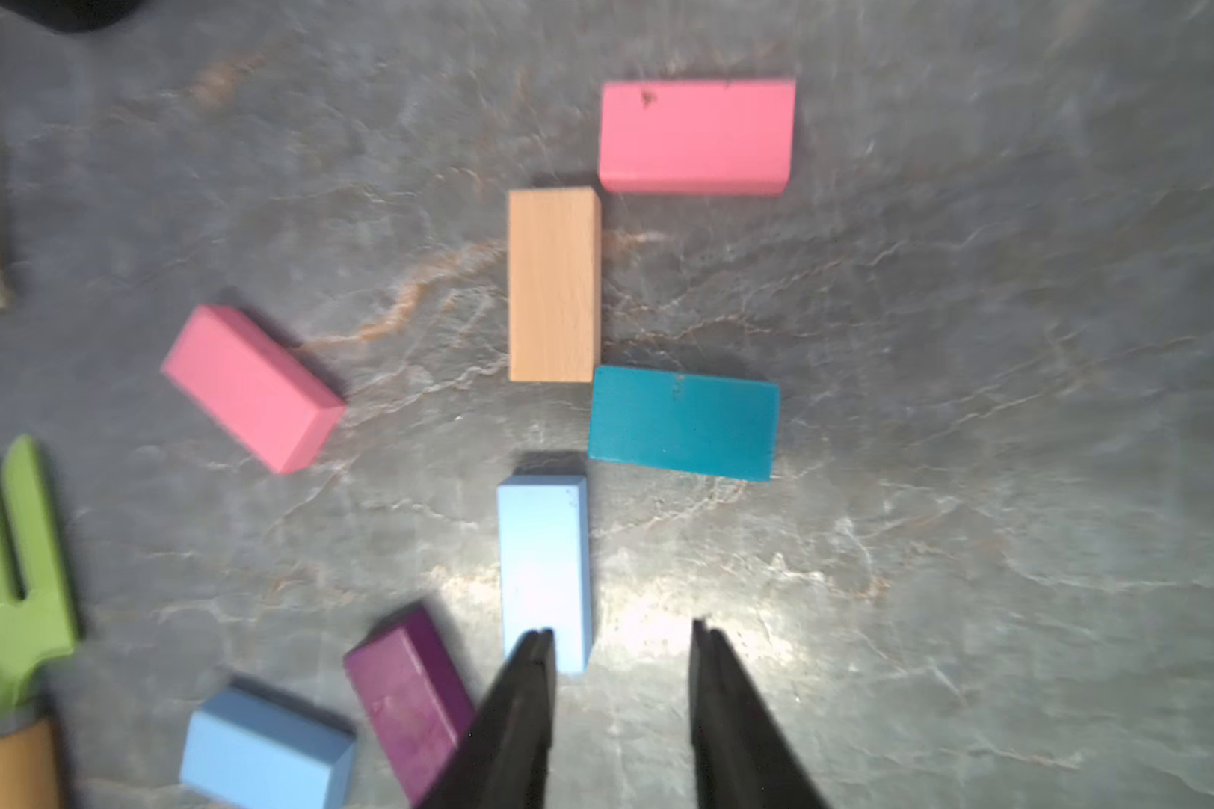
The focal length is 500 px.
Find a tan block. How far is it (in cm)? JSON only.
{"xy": [551, 216], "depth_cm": 16.7}
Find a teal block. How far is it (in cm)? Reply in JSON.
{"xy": [676, 422], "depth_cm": 16.3}
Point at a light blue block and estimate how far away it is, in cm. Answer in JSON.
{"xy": [267, 761], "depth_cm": 18.9}
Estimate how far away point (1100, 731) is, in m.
0.162
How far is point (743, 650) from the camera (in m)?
0.176
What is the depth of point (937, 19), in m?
0.163
